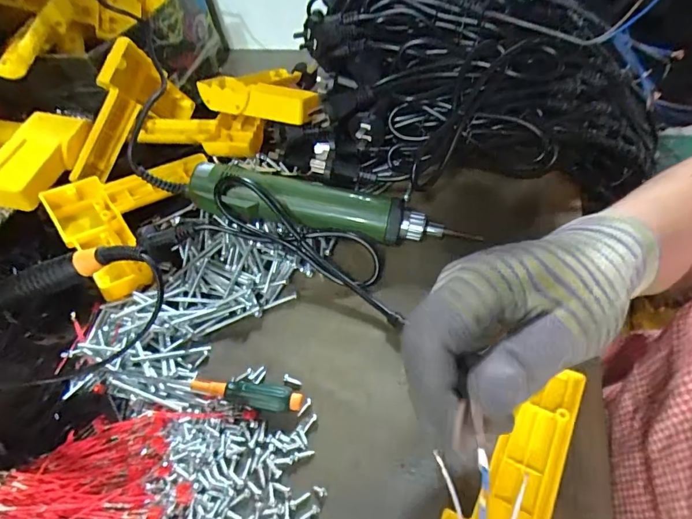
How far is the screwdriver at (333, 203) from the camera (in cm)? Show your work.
Opposite edges: (190, 181), (480, 239)
Real size parallel to the image plane ≈ 24.8 cm
Size in the image = sqrt((480 - 190)^2 + (239 - 181)^2) = 296 px
Focal length ≈ 420 px
Distance from the camera = focal length * real size / size in the image = 420 * 24.8 / 296 = 35.2 cm
